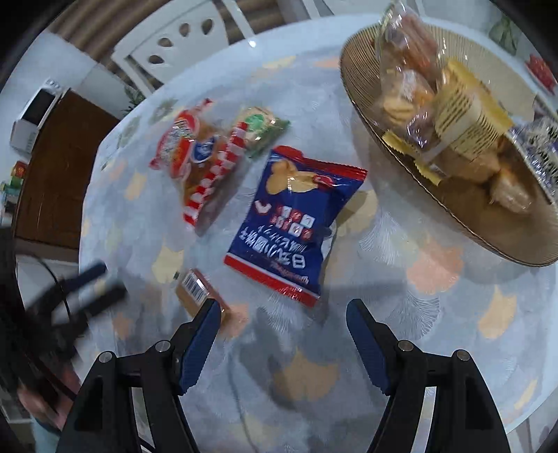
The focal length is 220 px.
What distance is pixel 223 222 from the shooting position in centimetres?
19.6

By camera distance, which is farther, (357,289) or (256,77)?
(256,77)

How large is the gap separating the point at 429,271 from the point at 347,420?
146 mm

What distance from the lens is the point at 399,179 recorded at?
6.14 inches

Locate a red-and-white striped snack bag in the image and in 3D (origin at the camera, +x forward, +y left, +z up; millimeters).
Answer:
(202, 167), at (162, 65, 65)

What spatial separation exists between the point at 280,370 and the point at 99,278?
0.205 meters

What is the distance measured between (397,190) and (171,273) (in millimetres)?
232

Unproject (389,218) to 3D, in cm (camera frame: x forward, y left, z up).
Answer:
(15.5, -8.7, 2.2)

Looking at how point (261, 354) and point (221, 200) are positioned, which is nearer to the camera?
point (261, 354)

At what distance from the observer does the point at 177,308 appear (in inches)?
7.95

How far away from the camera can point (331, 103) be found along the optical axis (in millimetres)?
182

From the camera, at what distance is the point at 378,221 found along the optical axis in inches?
6.21

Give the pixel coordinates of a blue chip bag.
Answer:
[296,223]

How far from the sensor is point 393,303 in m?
0.144

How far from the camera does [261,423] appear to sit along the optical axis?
0.159m

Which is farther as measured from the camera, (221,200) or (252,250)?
(221,200)

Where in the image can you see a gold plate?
(495, 237)

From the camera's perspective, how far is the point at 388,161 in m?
0.161

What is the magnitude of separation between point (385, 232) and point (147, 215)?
0.266 metres

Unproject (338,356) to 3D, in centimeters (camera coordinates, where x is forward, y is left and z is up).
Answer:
(15.0, -4.6, -8.8)

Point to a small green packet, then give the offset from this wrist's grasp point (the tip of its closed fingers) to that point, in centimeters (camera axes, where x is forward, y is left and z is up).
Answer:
(263, 127), offset (5.1, 1.7, 14.8)
